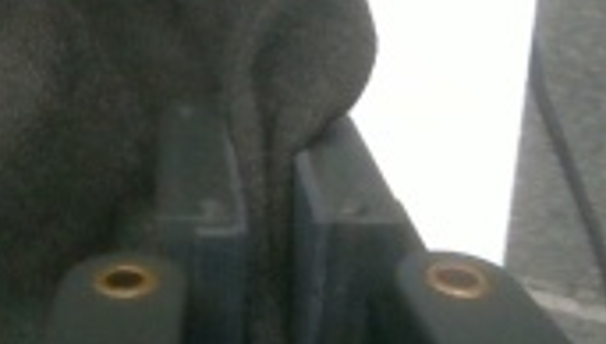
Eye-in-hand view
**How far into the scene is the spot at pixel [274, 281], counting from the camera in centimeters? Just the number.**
10.1

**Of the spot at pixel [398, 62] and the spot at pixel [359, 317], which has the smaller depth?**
spot at pixel [359, 317]

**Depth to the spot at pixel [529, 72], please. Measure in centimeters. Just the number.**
92.9

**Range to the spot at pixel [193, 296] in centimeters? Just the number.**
8.0

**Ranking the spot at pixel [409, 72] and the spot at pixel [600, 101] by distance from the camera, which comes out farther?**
spot at pixel [600, 101]

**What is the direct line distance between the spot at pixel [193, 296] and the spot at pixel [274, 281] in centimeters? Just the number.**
2.3

